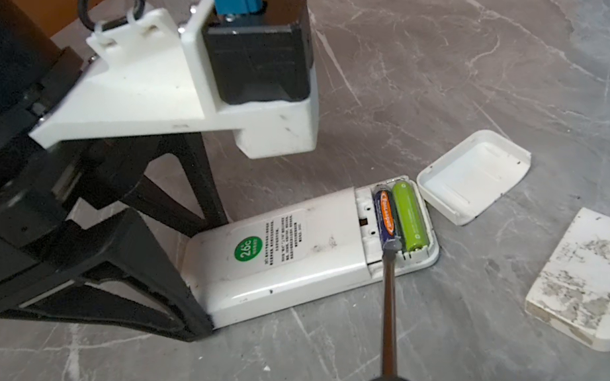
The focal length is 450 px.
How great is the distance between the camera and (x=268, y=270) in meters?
0.219

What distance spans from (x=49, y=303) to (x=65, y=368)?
71 mm

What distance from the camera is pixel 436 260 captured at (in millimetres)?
206

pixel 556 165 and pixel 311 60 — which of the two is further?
pixel 556 165

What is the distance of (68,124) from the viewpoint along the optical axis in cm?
16.0

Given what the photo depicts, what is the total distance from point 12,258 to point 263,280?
93 millimetres

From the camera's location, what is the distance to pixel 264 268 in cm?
22.1

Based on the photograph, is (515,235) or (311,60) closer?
(311,60)

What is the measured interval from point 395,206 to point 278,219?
0.204 feet

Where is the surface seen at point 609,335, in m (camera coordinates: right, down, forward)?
(0.113, 0.051, 0.148)

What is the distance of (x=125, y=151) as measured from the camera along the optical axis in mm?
187

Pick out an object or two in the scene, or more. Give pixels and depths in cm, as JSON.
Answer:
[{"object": "scuffed white cover", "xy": [593, 278], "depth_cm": 16.2}, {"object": "hollow white cover", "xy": [474, 176], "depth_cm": 23.1}]

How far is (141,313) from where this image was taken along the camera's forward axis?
0.210m

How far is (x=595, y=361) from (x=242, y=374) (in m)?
0.149

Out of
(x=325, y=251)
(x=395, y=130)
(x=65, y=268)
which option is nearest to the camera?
(x=65, y=268)

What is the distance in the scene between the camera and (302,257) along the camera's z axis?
21.7cm

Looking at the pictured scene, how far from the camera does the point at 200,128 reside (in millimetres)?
161

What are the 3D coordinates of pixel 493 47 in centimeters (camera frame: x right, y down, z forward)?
(13.9, -9.9, 31.1)
